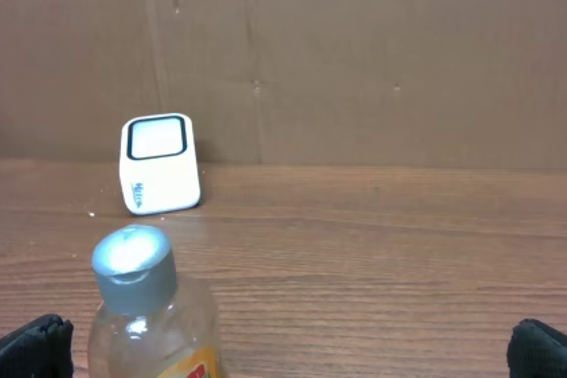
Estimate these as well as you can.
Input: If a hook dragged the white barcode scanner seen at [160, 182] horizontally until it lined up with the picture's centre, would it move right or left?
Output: Right.
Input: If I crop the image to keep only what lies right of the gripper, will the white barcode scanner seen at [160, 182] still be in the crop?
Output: No.
